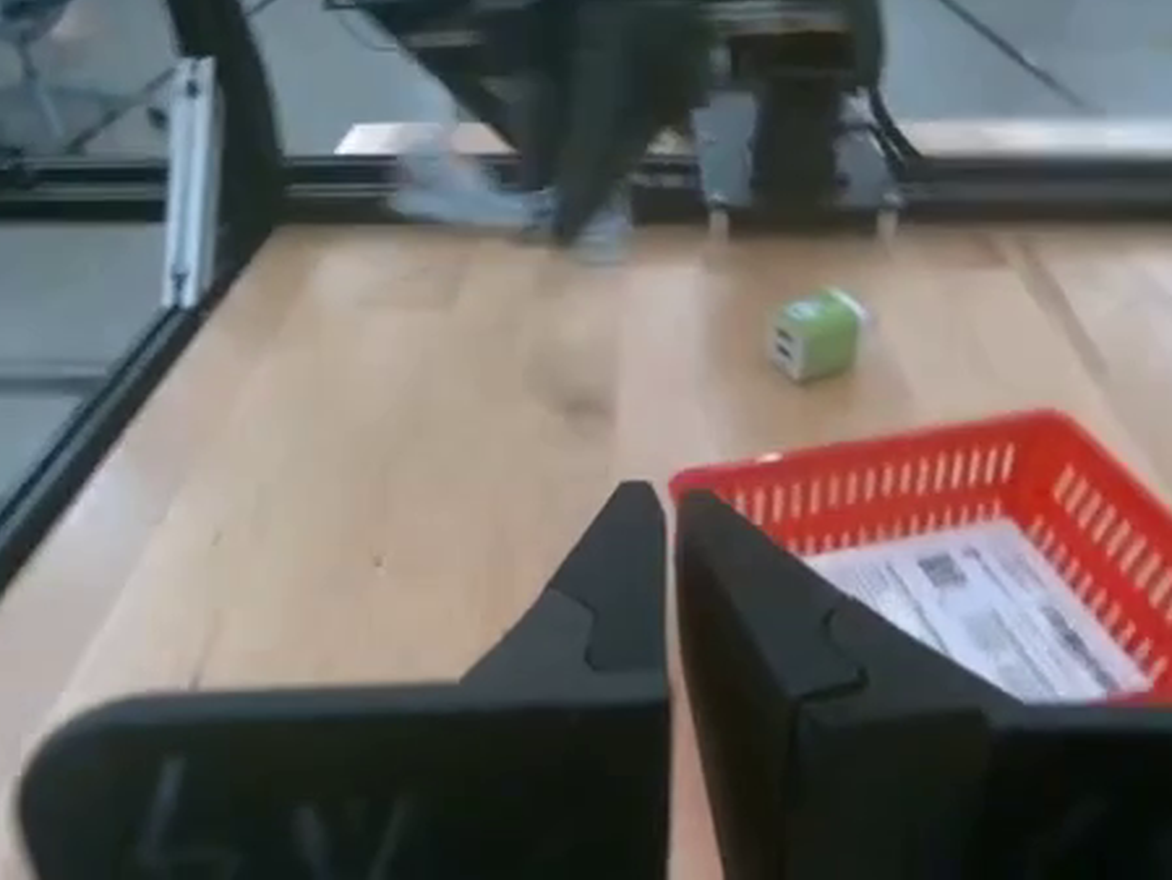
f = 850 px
[INFO] the small green-and-white cube at (815, 332) width: 0.043 m
[INFO] depth of the small green-and-white cube at (815, 332): 0.409 m
